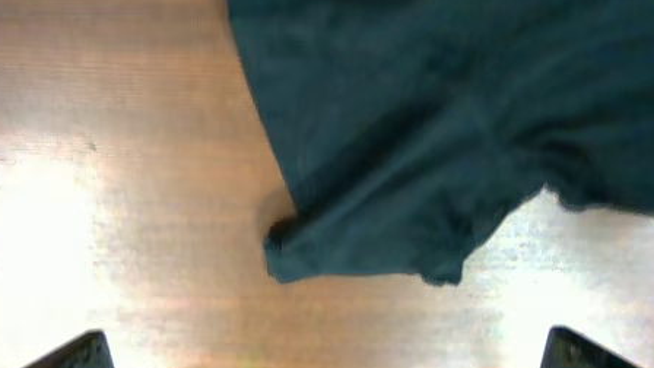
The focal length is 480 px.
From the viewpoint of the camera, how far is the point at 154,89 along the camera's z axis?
0.756 ft

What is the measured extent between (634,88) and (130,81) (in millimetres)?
247

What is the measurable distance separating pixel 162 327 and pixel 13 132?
15.2cm

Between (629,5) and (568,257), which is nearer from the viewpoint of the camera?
(629,5)

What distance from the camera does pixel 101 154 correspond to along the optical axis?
0.814 feet

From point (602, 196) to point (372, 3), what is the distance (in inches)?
6.72

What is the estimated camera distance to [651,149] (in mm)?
251

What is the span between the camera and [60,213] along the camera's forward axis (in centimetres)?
26.8

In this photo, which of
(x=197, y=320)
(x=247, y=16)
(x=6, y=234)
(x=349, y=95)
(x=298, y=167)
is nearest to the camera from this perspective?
(x=247, y=16)

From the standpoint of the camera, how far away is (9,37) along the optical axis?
0.217 metres

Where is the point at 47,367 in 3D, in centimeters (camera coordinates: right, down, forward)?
(-4.5, 3.0, 7.6)

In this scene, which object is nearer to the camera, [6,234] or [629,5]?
[629,5]

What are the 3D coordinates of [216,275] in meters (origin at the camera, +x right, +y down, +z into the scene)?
(-0.068, 0.056, 0.293)

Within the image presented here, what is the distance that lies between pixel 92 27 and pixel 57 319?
0.658 feet

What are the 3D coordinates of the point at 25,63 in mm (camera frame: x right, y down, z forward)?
(-142, -57, 223)

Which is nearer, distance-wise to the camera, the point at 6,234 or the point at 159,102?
the point at 159,102

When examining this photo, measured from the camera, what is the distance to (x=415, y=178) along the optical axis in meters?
0.257

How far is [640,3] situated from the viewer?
0.694 feet

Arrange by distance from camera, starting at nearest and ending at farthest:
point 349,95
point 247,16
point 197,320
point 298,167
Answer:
point 247,16, point 349,95, point 298,167, point 197,320

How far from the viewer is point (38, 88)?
22.9 cm

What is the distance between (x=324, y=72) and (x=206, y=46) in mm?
56

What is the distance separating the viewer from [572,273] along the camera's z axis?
29.7 cm
